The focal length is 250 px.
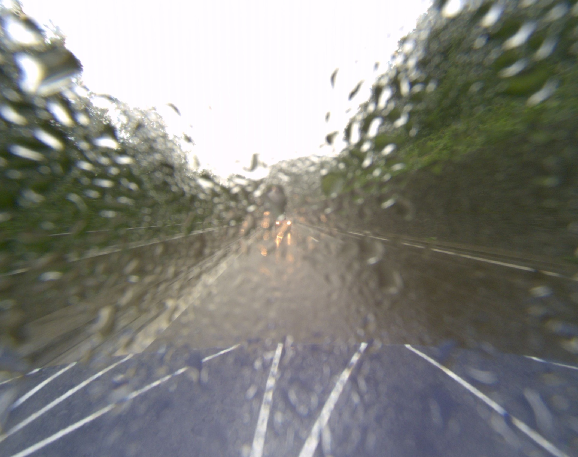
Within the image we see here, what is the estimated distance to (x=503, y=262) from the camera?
798 cm

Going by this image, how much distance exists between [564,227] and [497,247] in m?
2.00

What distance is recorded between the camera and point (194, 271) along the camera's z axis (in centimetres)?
729

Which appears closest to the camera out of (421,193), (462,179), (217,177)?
(462,179)

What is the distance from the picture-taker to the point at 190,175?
44999mm

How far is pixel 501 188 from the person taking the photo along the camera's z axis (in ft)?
32.2

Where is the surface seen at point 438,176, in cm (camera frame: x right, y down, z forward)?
(833, -292, 1405)

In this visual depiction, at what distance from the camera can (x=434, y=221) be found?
13.1 metres

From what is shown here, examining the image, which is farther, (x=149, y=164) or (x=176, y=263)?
(x=149, y=164)

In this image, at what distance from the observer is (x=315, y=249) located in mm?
11797

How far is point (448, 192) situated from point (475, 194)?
183 cm

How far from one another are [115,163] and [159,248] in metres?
23.8

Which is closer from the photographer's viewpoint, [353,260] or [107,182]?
[353,260]

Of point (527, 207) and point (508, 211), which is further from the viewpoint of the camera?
point (508, 211)

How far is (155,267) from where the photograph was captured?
6523 mm

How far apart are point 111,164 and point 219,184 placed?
1964 inches

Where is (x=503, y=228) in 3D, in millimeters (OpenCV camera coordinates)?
(7637, -1, 9153)

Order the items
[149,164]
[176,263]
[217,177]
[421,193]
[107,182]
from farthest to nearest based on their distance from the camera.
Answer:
[217,177] > [149,164] > [107,182] > [421,193] > [176,263]

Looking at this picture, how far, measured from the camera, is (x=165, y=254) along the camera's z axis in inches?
274

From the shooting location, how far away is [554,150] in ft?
26.9

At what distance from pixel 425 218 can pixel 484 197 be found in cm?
375

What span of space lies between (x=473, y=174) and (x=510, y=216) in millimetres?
3193

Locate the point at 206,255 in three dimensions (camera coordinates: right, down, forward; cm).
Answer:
(-320, 103, 948)
